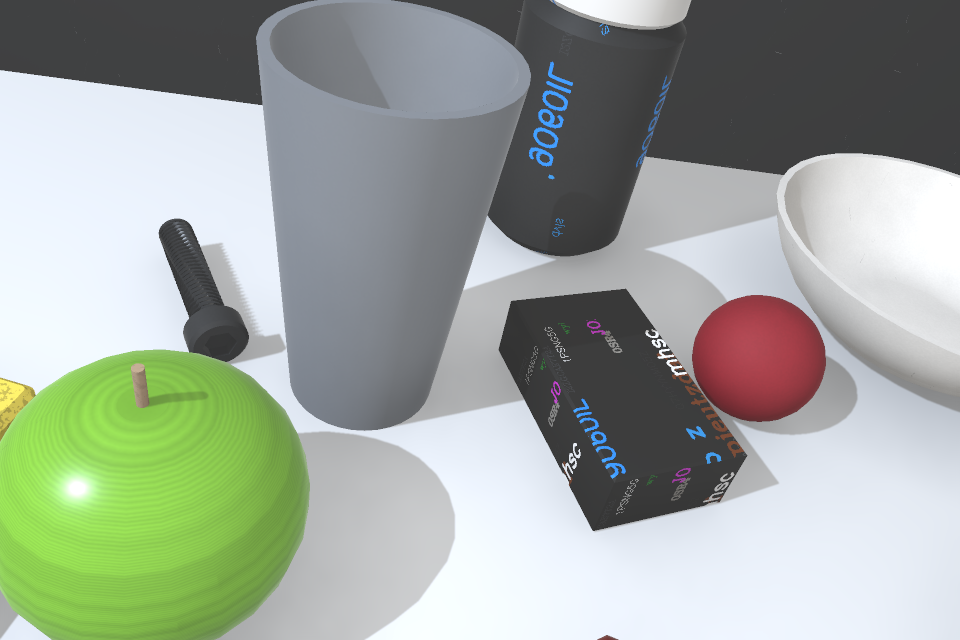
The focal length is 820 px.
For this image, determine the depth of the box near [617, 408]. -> Around 0.243 m.
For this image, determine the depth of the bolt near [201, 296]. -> Around 0.263 m.
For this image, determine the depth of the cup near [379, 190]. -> Around 0.186 m.
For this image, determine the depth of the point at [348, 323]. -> Around 0.217 m.
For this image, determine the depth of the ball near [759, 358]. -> Around 0.256 m.
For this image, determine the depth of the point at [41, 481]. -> Around 0.155 m.
